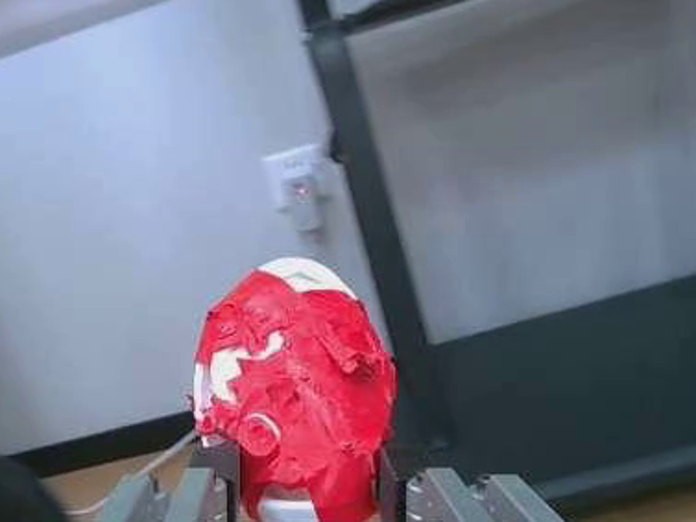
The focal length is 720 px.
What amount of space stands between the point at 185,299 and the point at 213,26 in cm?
42.6

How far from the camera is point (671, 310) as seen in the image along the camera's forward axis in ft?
3.49

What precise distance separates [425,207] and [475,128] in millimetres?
138

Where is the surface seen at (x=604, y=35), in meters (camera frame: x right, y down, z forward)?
(0.363, -0.321, 1.091)

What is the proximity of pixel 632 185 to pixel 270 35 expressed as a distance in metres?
0.59

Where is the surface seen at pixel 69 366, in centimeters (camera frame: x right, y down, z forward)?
(-47.7, 18.0, 118.6)

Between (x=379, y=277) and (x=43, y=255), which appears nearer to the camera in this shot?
(x=379, y=277)

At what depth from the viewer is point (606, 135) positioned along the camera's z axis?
112.9 cm

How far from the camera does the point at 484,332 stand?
1.15 metres

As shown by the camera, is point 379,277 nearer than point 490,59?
Yes

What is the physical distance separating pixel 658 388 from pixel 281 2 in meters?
0.72

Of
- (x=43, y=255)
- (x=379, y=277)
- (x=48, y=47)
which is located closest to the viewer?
(x=379, y=277)

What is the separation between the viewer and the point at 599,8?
1081mm

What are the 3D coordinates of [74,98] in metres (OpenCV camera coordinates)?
(-0.415, -0.247, 1.072)

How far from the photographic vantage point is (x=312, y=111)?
109.1 cm

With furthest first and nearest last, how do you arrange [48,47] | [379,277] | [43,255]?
[43,255], [48,47], [379,277]

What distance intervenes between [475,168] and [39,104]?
0.67 m

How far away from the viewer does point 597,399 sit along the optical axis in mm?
893

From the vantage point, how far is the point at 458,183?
113.7 cm

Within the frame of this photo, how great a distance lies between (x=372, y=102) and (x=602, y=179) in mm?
371

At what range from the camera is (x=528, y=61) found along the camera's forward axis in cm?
109.5

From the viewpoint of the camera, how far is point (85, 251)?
1.14 m
